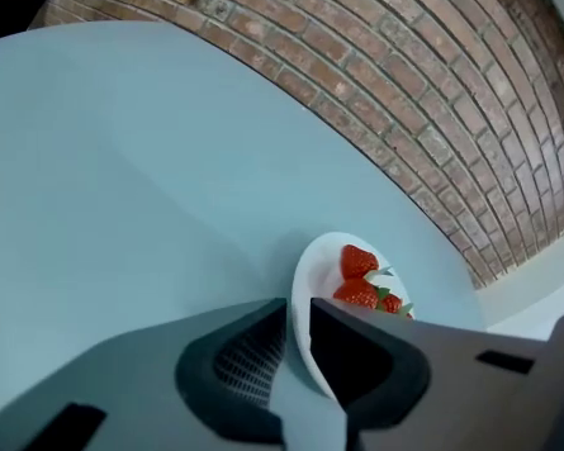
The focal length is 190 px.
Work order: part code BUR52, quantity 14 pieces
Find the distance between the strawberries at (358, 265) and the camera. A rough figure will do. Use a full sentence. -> The strawberries at (358, 265) is at a depth of 147 mm.
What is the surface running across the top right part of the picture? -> It is a wall of reddish-brown bricks.
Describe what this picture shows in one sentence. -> A gripper reaches toward a white dish of strawberries on a pale blue surface, with a brick wall behind it.
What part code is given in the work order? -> Part code BUR52
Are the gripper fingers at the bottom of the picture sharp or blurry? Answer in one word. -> Blurry
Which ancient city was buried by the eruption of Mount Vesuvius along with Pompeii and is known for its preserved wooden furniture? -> The city was Herculaneum.
